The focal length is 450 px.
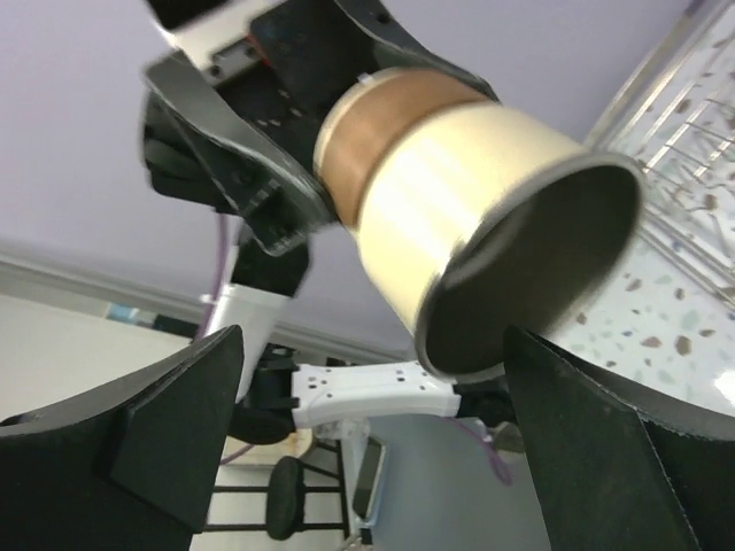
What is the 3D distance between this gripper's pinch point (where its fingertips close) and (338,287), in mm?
666

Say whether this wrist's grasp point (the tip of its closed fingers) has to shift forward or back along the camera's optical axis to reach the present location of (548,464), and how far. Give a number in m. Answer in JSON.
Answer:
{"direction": "back", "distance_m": 0.038}

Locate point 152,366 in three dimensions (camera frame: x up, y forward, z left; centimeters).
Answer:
(-2.0, 10.5, 5.2)

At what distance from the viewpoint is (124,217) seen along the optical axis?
0.66 metres

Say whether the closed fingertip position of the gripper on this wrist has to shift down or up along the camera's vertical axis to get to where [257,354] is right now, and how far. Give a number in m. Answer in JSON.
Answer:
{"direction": "down", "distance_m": 0.052}

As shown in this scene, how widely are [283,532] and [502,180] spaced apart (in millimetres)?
2005

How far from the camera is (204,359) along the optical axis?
0.380 feet

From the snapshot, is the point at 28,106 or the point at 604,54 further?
the point at 604,54

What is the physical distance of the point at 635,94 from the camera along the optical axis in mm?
625

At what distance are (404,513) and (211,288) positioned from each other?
1.709ft

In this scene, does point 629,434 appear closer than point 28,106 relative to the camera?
Yes

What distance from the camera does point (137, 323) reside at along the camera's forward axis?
2.34m

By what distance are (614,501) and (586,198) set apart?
0.09m

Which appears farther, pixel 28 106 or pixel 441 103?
pixel 28 106

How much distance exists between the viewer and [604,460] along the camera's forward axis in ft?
0.27

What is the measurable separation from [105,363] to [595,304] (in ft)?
7.46

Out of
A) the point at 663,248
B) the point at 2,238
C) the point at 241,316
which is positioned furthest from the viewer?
the point at 2,238

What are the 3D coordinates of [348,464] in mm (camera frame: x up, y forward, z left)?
(-404, 1001, 62)

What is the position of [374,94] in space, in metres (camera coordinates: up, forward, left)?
(0.056, 0.134, 0.000)

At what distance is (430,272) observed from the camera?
0.10m

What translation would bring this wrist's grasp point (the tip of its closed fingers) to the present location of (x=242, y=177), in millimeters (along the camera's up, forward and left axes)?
(62, 41, 55)

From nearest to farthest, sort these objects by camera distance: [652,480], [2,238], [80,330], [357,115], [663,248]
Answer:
[652,480]
[357,115]
[663,248]
[2,238]
[80,330]

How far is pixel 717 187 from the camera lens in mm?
486

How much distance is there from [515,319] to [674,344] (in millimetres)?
426

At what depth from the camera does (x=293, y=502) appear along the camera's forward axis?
1.83m

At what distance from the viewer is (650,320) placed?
0.51 metres

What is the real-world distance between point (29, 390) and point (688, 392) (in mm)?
2412
